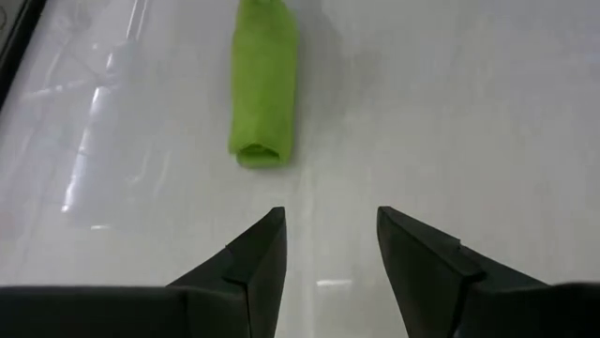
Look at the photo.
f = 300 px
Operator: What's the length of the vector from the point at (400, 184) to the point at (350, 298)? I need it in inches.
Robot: 3.8 in
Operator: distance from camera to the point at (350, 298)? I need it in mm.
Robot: 224 mm
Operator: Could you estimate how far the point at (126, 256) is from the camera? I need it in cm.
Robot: 28.1 cm
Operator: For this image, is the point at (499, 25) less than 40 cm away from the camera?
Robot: Yes
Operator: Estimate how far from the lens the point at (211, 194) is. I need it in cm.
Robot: 28.3 cm
